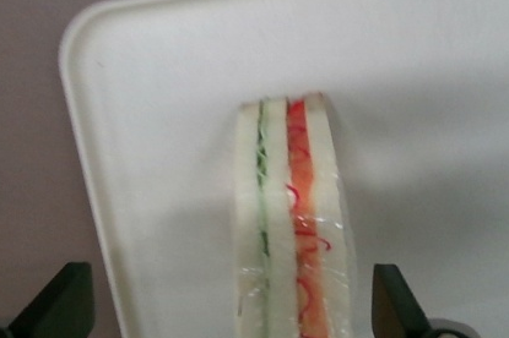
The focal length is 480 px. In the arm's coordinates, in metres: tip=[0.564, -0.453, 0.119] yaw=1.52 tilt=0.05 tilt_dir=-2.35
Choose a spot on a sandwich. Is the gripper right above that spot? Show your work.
Sandwich: at (292, 233)
Where the gripper would land: (250, 210)
Error right in the picture ≈ 0.019 m
Error up in the picture ≈ -0.008 m
Picture right, in the arm's axes = (cos(yaw), sin(yaw)) = (cos(1.52), sin(1.52)) = (0.051, 0.999)
Picture up, in the arm's axes = (-sin(yaw), cos(yaw)) = (-0.999, 0.051)
Move = error right · picture right + error up · picture up = 0.019 · (0.051, 0.999) + (-0.008) · (-0.999, 0.051) = (0.009, 0.019) m
New position = tip + move = (0.564, -0.453) + (0.009, 0.019) = (0.573, -0.434) m
Distance to move = √(0.009² + 0.019²) = 0.021 m
Lined up (within 0.02 m)? 0.021 ≥ 0.02, so no
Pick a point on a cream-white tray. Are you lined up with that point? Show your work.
Cream-white tray: at (488, 124)
Where the gripper would land: (250, 210)
Error right in the picture ≈ 0.132 m
Error up in the picture ≈ 0.033 m
Picture right, in the arm's axes = (cos(yaw), sin(yaw)) = (cos(1.52), sin(1.52)) = (0.051, 0.999)
Picture up, in the arm's axes = (-sin(yaw), cos(yaw)) = (-0.999, 0.051)
Move = error right · picture right + error up · picture up = 0.132 · (0.051, 0.999) + 0.033 · (-0.999, 0.051) = (-0.026, 0.134) m
New position = tip + move = (0.564, -0.453) + (-0.026, 0.134) = (0.538, -0.319) m
Distance to move = √((-0.026)² + 0.134²) = 0.136 m
Lined up (within 0.02 m)? 0.136 ≥ 0.02, so no
